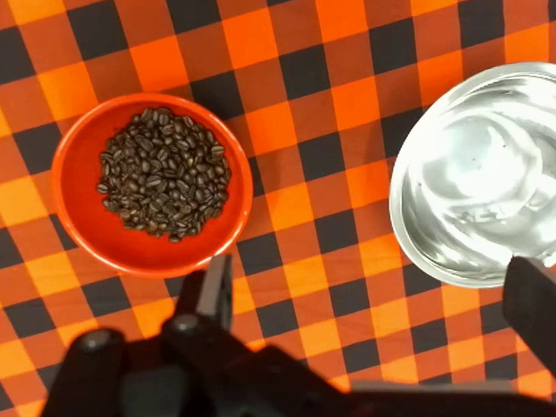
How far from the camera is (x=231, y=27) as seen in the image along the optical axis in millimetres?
424

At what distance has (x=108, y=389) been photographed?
92mm

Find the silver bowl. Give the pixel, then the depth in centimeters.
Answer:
(506, 175), 48.8 centimeters

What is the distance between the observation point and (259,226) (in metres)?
0.496

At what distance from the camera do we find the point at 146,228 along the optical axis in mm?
467

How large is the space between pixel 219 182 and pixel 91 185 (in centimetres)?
11.5

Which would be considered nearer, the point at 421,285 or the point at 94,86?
the point at 94,86

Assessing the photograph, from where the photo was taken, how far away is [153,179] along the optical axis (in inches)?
16.87

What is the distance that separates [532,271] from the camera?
147mm

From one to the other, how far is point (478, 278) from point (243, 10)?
0.316 m

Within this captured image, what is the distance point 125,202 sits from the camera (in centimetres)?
45.3

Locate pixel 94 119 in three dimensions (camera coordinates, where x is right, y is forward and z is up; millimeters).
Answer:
(-146, 393, 71)

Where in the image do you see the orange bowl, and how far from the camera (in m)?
[80, 190], 0.433 m

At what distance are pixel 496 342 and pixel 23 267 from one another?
52.7 cm

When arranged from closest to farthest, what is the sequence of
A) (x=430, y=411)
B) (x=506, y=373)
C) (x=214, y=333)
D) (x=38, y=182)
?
(x=430, y=411), (x=214, y=333), (x=38, y=182), (x=506, y=373)

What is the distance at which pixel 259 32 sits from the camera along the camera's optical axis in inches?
16.82

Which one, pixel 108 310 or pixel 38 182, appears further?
pixel 108 310

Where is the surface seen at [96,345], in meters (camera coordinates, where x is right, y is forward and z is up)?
(-0.038, 0.103, -0.029)

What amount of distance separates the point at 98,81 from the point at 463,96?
0.994 feet
